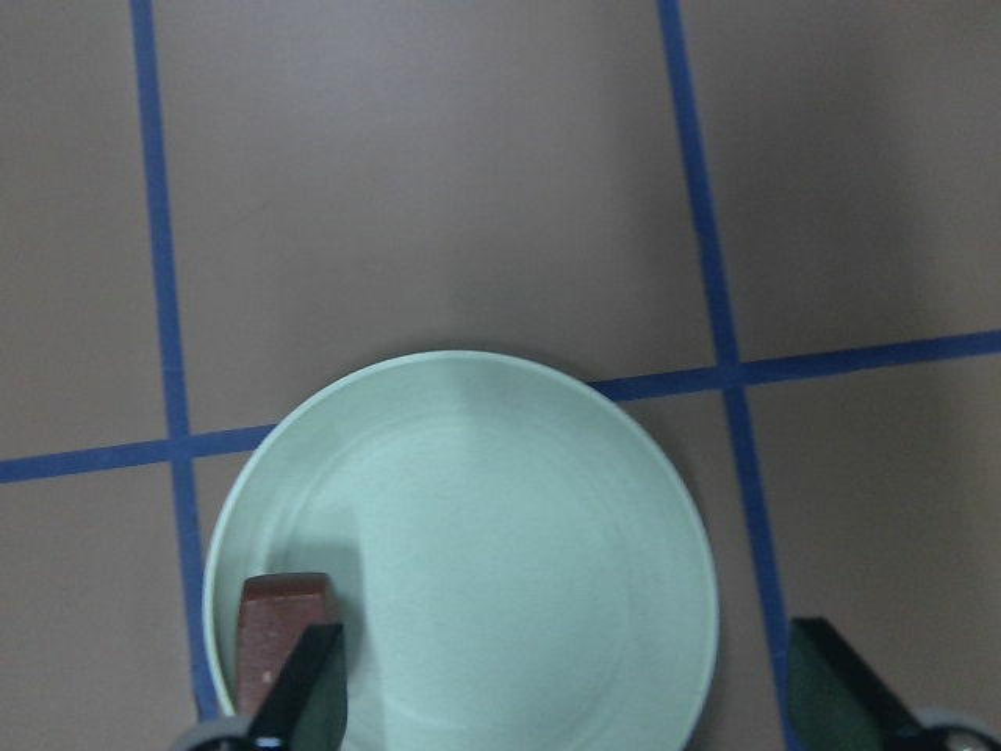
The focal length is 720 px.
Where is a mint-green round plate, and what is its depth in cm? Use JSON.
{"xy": [505, 535], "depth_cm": 30.4}
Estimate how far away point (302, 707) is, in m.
0.12
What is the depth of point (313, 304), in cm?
31.8
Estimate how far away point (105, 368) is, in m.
0.32
